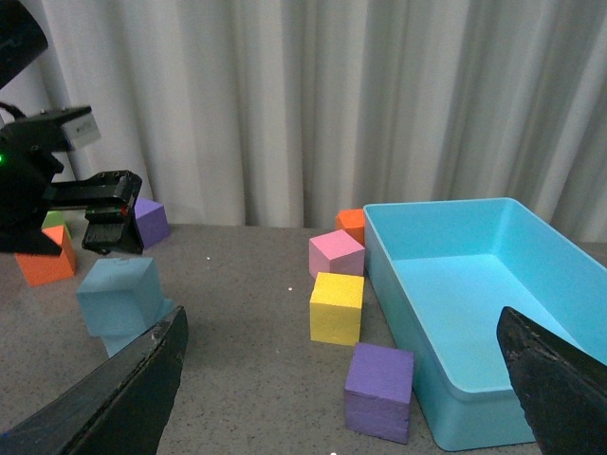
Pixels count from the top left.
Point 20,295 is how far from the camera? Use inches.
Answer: About 20.9 inches from the camera.
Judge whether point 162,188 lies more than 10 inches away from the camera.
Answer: yes
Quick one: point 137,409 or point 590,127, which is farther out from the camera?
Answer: Point 590,127 is deeper.
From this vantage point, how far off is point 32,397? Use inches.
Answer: The depth is 15.5 inches.
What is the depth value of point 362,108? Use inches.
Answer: Its depth is about 23.6 inches.
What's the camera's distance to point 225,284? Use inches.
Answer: Approximately 21.7 inches.
